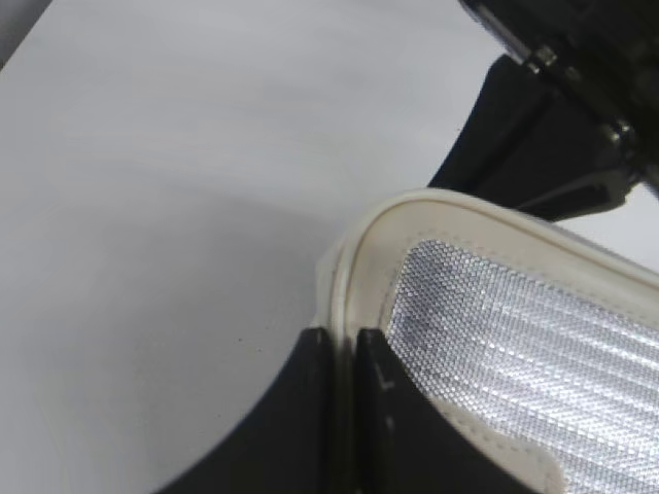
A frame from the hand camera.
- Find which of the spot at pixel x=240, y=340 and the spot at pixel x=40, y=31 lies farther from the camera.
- The spot at pixel x=40, y=31 is the farther one.
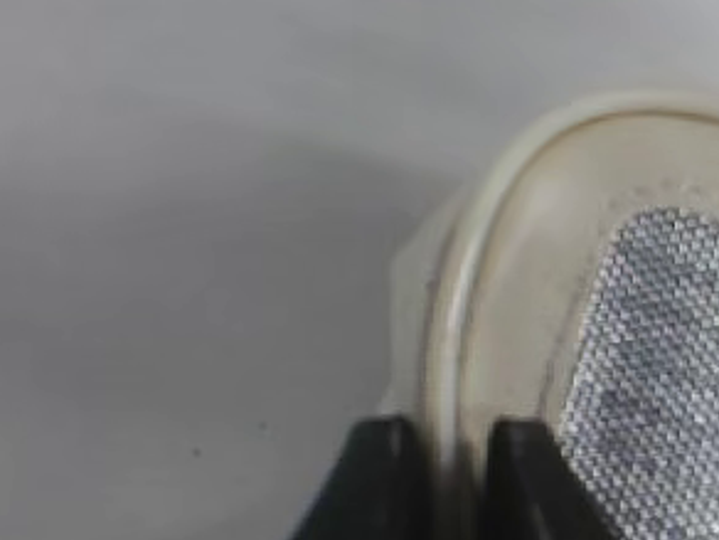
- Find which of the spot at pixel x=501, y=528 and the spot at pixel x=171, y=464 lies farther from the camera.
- The spot at pixel x=171, y=464 is the farther one.
